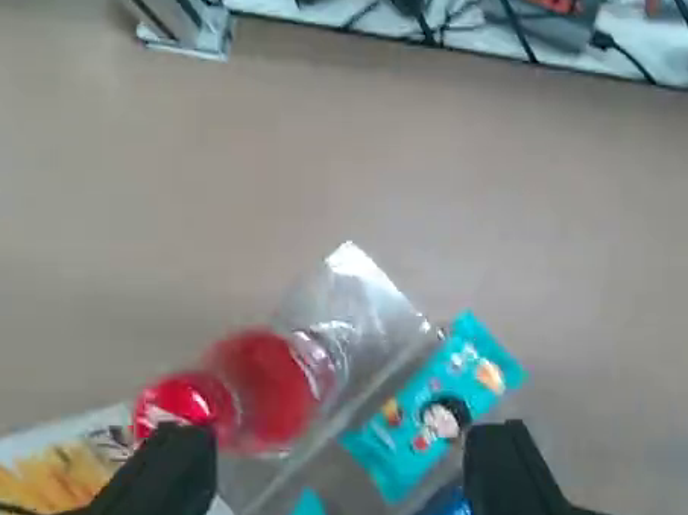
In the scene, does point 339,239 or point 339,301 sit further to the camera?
point 339,239

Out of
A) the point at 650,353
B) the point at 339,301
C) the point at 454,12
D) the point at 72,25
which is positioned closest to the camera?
the point at 339,301

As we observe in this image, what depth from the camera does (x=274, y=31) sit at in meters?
0.54

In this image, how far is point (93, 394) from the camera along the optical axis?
0.54 m

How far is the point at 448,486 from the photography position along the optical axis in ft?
1.42

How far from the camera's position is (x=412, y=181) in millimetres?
513

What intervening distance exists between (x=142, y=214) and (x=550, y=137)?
37.1 cm

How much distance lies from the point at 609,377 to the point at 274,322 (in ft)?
0.96

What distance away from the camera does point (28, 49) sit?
0.57 m

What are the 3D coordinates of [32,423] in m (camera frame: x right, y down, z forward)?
(-0.276, 0.147, 0.540)

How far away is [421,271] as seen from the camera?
50.5 centimetres

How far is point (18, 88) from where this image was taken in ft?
1.87

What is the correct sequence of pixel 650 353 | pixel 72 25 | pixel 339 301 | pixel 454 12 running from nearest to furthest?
pixel 339 301
pixel 650 353
pixel 454 12
pixel 72 25

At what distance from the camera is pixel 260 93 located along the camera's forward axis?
538 millimetres

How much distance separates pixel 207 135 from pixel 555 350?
0.36 m

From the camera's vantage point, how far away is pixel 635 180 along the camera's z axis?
0.49m

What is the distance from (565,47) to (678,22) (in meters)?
0.10

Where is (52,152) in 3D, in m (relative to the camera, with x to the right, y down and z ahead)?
(-0.270, -0.098, 0.559)

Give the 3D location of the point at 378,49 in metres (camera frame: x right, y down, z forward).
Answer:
(0.032, -0.188, 0.527)

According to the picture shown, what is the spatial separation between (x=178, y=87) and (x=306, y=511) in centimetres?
38.3

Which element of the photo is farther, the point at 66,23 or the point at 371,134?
the point at 66,23

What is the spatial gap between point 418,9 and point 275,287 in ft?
0.90
